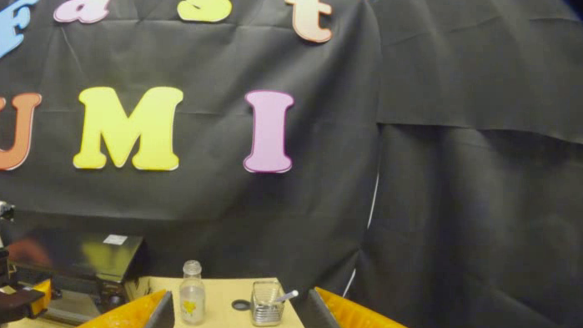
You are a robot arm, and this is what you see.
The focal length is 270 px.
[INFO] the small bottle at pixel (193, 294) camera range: 50.1 centimetres
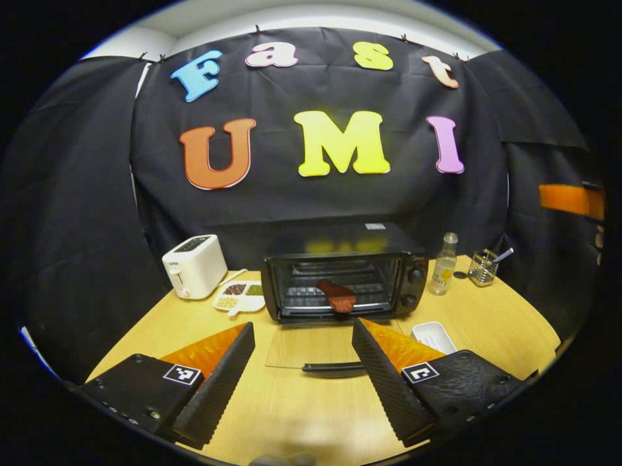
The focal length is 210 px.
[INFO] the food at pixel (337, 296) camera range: 42.5 centimetres
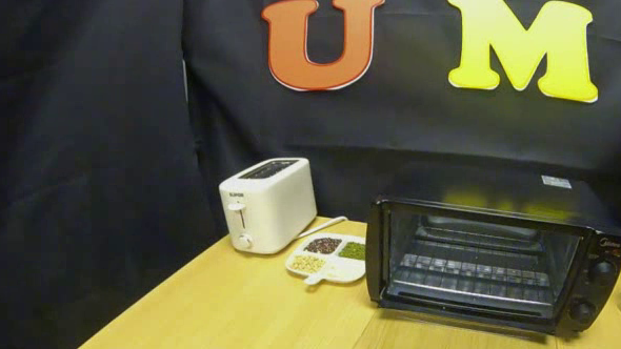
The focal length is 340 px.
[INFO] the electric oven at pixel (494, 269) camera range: 43.1 centimetres
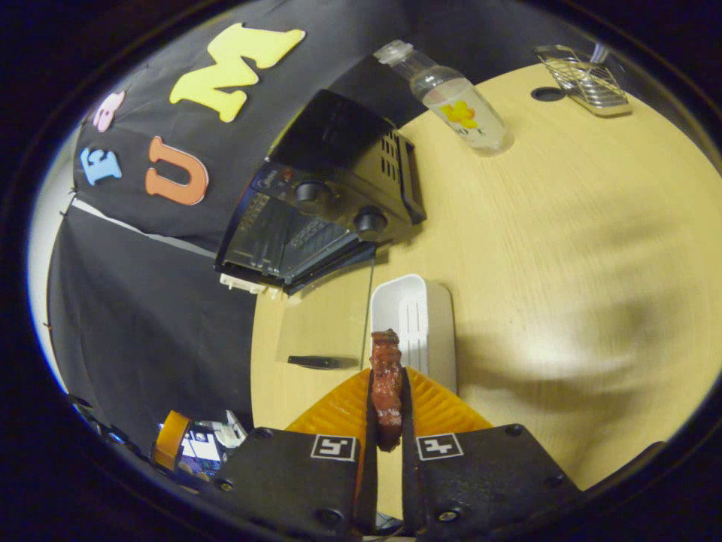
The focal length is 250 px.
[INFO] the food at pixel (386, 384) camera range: 10.4 centimetres
